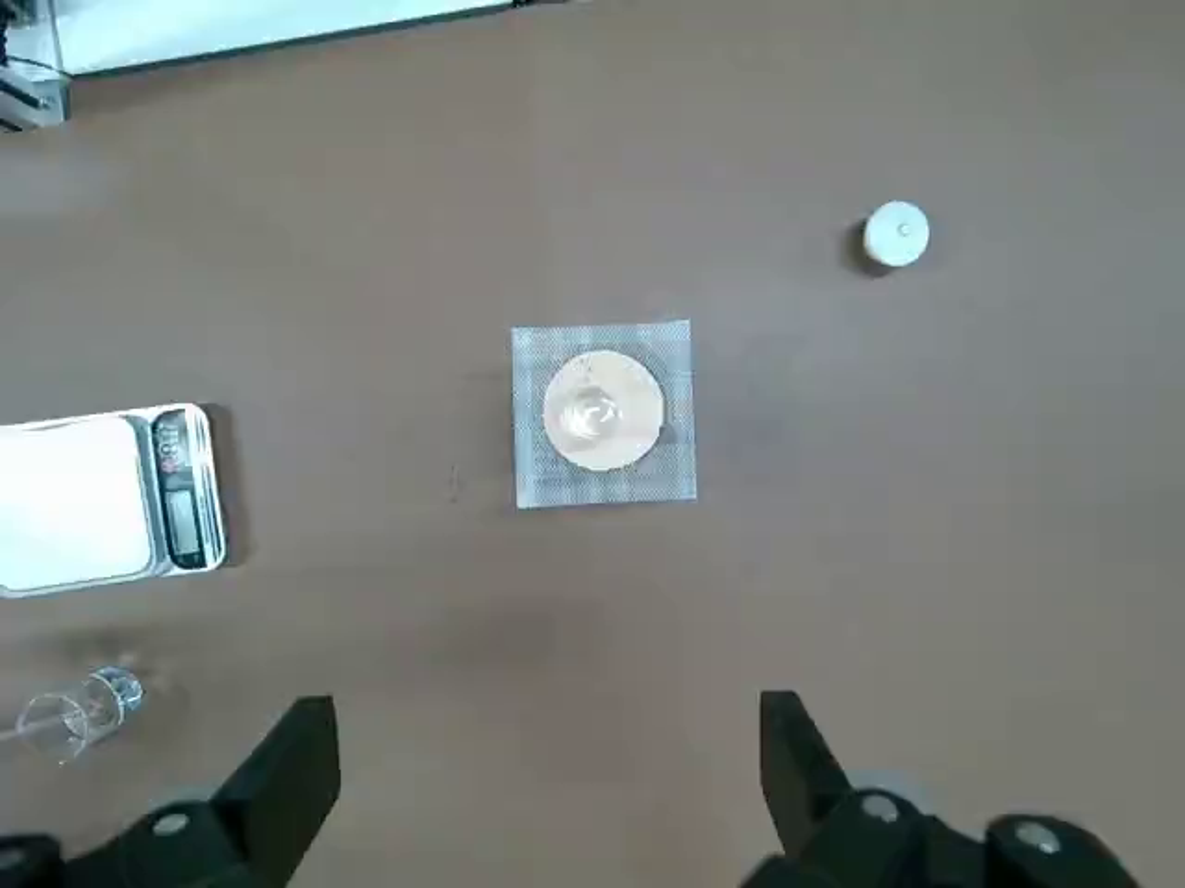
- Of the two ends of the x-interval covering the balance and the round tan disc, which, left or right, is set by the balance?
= left
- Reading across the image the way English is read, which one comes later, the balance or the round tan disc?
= the round tan disc
